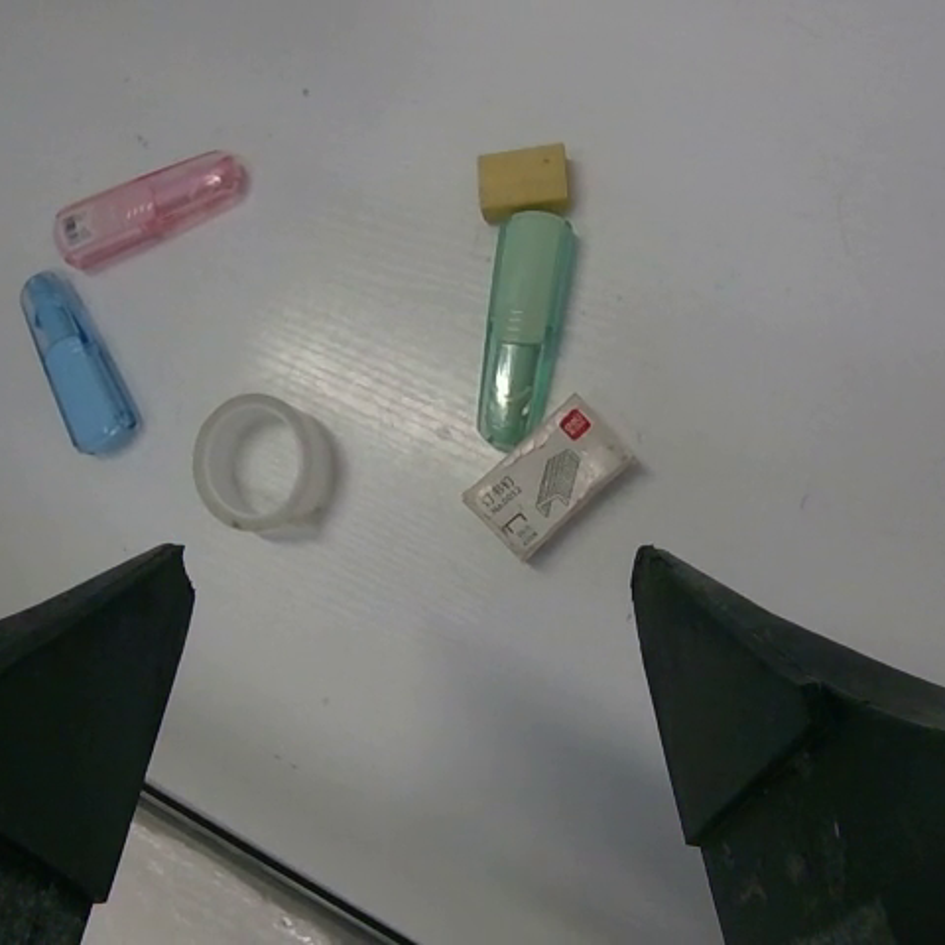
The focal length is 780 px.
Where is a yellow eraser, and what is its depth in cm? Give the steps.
Position in the image: (528, 178)
Opposite edges: (480, 189), (568, 177)
Apparent span = √((568 − 480)² + (189 − 177)²) = 89 px
Real span ≈ 3.2 cm
Depth = focal length × real span / apparent span = 780 × 3.2 / 89 = 28.0 cm
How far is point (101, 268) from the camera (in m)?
0.33
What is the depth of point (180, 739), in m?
0.30
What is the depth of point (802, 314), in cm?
26.2
